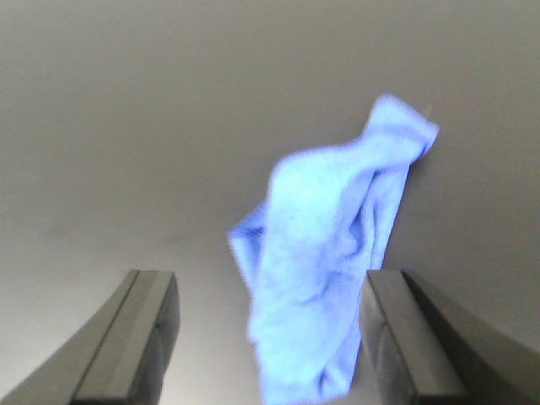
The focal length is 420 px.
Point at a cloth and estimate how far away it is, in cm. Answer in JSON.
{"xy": [305, 249], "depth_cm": 26.4}
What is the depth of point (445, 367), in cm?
7.8
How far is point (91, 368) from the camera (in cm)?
7.5
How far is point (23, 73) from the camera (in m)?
0.400
